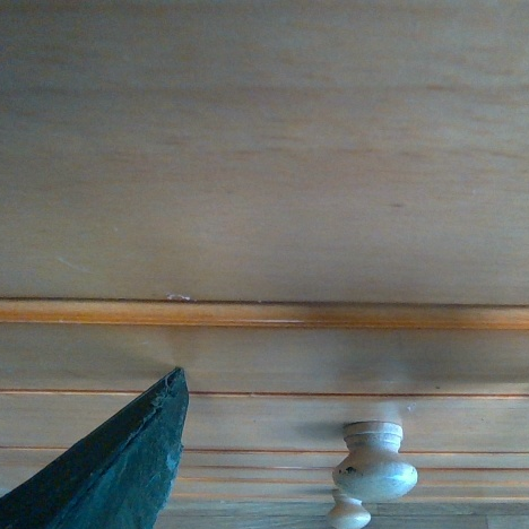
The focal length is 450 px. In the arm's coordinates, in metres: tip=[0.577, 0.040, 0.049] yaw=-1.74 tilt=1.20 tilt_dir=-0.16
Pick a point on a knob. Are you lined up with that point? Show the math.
Knob: pixel (374, 467)
Going straight down, the gripper lands at: (361, 377)
Gap right in the image ≈ 0.004 m
Gap up in the image ≈ -0.008 m
Image right, in the arm's axes = (cos(yaw), sin(yaw)) = (cos(-1.74), sin(-1.74)) = (-0.168, -0.986)
Image up, in the arm's axes = (-sin(yaw), cos(yaw)) = (0.986, -0.168)
Move = gap right * image right + gap up * image up = 0.004 * (-0.168, -0.986) + (-0.008) * (0.986, -0.168) = (-0.009, -0.003) m
New position = tip + move = (0.577, 0.040) + (-0.009, -0.003) = (0.568, 0.037) m
Length of the move = sqrt((-0.009)^2 + (-0.003)^2) = 0.009 m
Lined up (within 0.02 m)? 0.009 < 0.02, so yes
